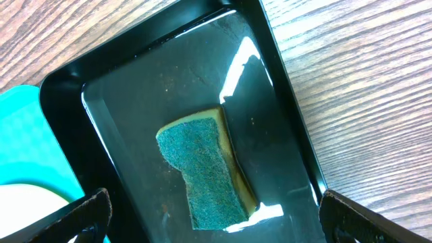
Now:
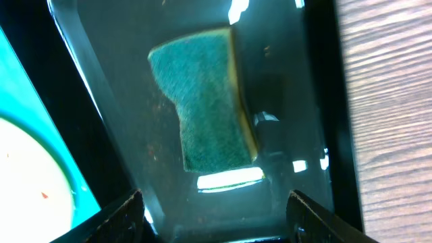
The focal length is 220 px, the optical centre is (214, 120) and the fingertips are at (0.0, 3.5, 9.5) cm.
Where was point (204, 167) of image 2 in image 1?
[208, 224]
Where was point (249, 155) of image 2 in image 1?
[246, 212]
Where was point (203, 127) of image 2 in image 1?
[204, 190]
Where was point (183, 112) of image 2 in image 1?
[188, 178]
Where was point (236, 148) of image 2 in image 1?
[234, 207]
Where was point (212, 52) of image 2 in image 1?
[205, 131]
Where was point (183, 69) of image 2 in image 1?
[183, 145]
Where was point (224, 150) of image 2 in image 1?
[224, 209]
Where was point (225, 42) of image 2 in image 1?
[215, 122]
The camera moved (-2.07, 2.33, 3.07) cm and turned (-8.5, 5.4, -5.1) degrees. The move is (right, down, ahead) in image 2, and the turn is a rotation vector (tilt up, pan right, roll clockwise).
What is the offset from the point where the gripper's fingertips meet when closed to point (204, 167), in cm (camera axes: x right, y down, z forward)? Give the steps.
Same point in image 1: (208, 224)
Lens distortion: small
With the camera's turn undone = (208, 224) rotated by (8.5, -5.4, 5.1) degrees = (181, 185)
Disparity in x = 181 - 204 = -23 px
Pixels from centre = 181 - 214 = -33 px
Depth = (focal length * move right - pixels from centre * move ahead) / disparity = (220 * (-2.07) - (-33) * 3.07) / (-23) = (-455.4 - (-101.31)) / (-23) = -354.09 / (-23) = 15.4 cm
Right of the camera = (x - centre x) * depth / focal length = (204 - 214) * 15.4 / 220 = -0.7 cm
Down from the camera = (y - centre y) * depth / focal length = (167 - 120) * 15.4 / 220 = 3.3 cm
From the fingertips = (right, down, depth) - fingertips = (-0.7, 3.3, 15.4) - (0.0, 3.5, 9.5) = (-0.7, -0.2, 5.9) cm
Between the fingers? no
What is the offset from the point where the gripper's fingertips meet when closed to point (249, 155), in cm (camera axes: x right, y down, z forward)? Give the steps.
Same point in image 1: (246, 212)
Lens distortion: small
With the camera's turn undone = (246, 212) rotated by (8.5, -5.4, 5.1) degrees = (218, 177)
Disparity in x = 218 - 249 = -31 px
Pixels from centre = 218 - 214 = 4 px
Depth = (focal length * move right - pixels from centre * move ahead) / disparity = (220 * (-2.07) - 4 * 3.07) / (-31) = (-455.4 - 12.28) / (-31) = -467.68 / (-31) = 15.1 cm
Right of the camera = (x - centre x) * depth / focal length = (249 - 214) * 15.1 / 220 = 2.4 cm
Down from the camera = (y - centre y) * depth / focal length = (155 - 120) * 15.1 / 220 = 2.4 cm
From the fingertips = (right, down, depth) - fingertips = (2.4, 2.4, 15.1) - (0.0, 3.5, 9.5) = (2.4, -1.1, 5.6) cm
Between the fingers? no
